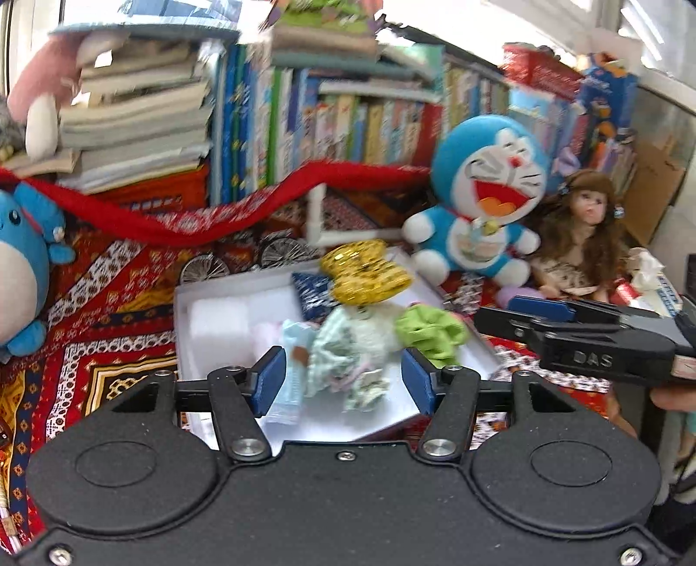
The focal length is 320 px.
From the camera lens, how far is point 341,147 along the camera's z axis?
477 millimetres

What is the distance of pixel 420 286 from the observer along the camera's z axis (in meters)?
0.42

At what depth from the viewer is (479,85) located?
51.6 cm

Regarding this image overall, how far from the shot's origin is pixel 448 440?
2.43 inches

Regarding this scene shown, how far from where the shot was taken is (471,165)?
0.36 m

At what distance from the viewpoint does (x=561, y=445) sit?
5.1 centimetres

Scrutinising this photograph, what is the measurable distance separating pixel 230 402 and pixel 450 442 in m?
0.06

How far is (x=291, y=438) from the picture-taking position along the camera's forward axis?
25.2cm

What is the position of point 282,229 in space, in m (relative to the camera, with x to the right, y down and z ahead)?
(-0.095, -0.067, 0.470)

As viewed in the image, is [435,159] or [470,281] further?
[470,281]

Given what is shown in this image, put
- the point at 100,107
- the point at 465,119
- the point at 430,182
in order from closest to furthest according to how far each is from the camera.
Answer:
the point at 100,107 < the point at 430,182 < the point at 465,119

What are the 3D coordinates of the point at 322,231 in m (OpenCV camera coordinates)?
(-0.037, -0.066, 0.496)

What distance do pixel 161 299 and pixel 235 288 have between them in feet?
0.34

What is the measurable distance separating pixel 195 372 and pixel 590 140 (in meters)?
0.97

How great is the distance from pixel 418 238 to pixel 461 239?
2.45 inches

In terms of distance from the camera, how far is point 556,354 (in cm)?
14.4

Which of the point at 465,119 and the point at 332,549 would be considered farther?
the point at 465,119
